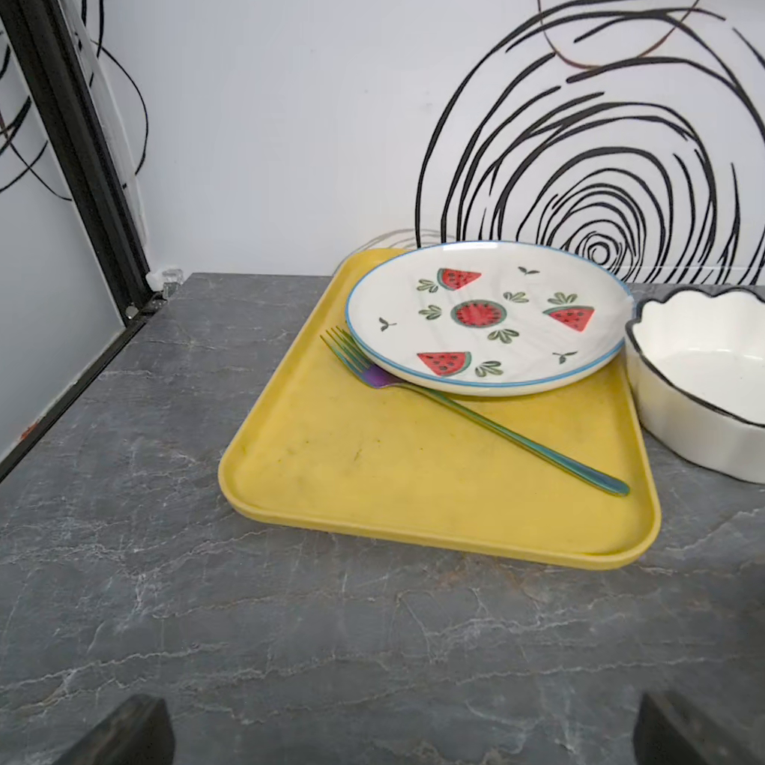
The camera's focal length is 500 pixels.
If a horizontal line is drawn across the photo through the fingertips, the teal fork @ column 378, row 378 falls above it.
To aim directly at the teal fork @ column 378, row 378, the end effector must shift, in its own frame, down.
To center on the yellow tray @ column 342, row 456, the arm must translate left.
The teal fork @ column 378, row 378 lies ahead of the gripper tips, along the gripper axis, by 250 mm.
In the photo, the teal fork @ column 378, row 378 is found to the left of the gripper.
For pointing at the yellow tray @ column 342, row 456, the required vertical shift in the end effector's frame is down.
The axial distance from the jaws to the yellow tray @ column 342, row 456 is 185 mm.
